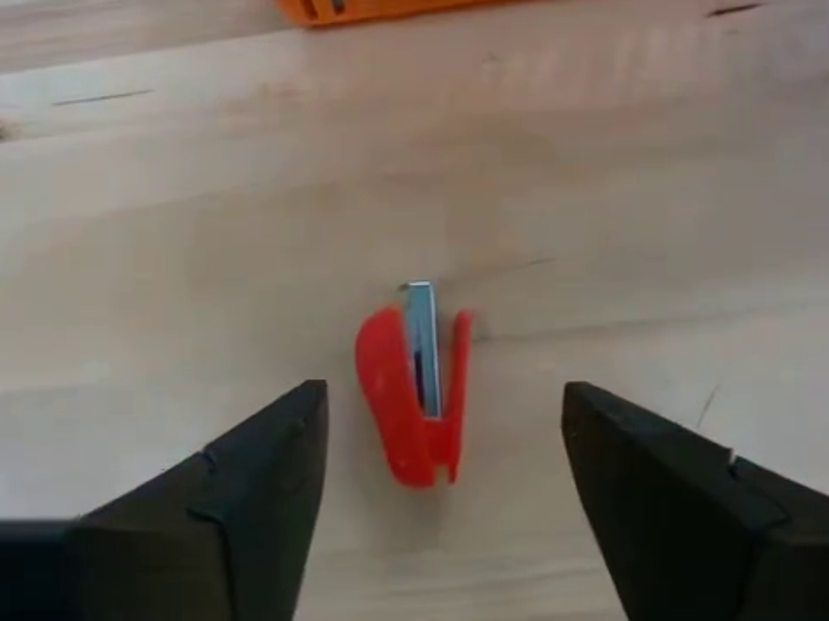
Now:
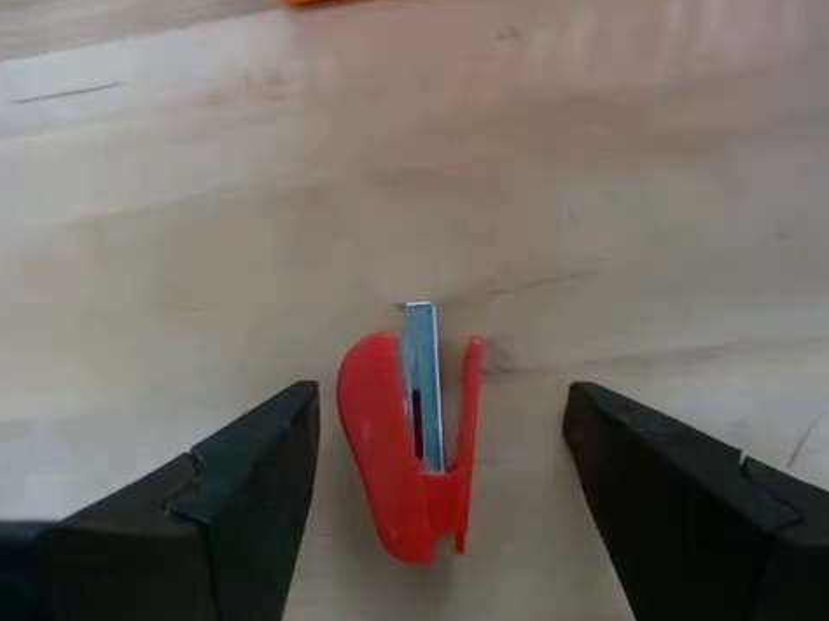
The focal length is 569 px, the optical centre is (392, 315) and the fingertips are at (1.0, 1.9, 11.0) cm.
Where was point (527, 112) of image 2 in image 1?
[504, 127]
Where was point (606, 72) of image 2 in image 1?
[569, 96]
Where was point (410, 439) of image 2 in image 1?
[413, 392]
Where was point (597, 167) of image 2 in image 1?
[560, 175]
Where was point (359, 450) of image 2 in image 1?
[375, 398]
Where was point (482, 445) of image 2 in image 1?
[470, 396]
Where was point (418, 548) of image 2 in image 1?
[421, 476]
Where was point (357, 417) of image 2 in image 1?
[372, 373]
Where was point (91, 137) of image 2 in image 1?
[124, 137]
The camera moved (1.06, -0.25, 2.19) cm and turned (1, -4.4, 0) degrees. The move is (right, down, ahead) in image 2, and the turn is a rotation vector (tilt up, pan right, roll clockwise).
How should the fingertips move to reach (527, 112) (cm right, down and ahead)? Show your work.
Match in image 1: (504, 127)
Lens distortion: small
Without the rotation = (504, 127) rotated by (-1, 4.4, 0) degrees = (549, 135)
Disparity in y = 135 - 112 = 23 px
Pixels from centre = 135 - 315 = -180 px
Depth = (focal length · move down - pixels from centre · move ahead) / disparity = (569 · (-0.25) - (-180) · 2.19) / 23 = (-142.25 - (-394.2)) / 23 = 251.95 / 23 = 11.0 cm
Right of the camera = (x - centre x) · depth / focal length = (527 - 392) · 11.0 / 569 = 2.6 cm
Down from the camera = (y - centre y) · depth / focal length = (112 - 315) · 11.0 / 569 = -3.9 cm
Offset = (right, down, depth) - fingertips = (2.6, -3.9, 11.0) - (1.0, 1.9, 11.0) = (1.6, -5.8, 0.0) cm
Is that point where the fingertips would close? no
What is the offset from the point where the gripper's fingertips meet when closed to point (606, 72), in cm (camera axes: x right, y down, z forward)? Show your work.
Match in image 1: (569, 96)
Lens distortion: small
Without the rotation = (569, 96) rotated by (-1, 4.4, 0) degrees = (617, 102)
Disparity in y = 102 - 72 = 30 px
Pixels from centre = 102 - 315 = -213 px
Depth = (focal length · move down - pixels from centre · move ahead) / disparity = (569 · (-0.25) - (-213) · 2.19) / 30 = (-142.25 - (-466.47)) / 30 = 324.22 / 30 = 10.8 cm
Right of the camera = (x - centre x) · depth / focal length = (606 - 392) · 10.8 / 569 = 4.1 cm
Down from the camera = (y - centre y) · depth / focal length = (72 - 315) · 10.8 / 569 = -4.6 cm
Offset = (right, down, depth) - fingertips = (4.1, -4.6, 10.8) - (1.0, 1.9, 11.0) = (3.1, -6.5, -0.2) cm
Is that point where the fingertips would close? no
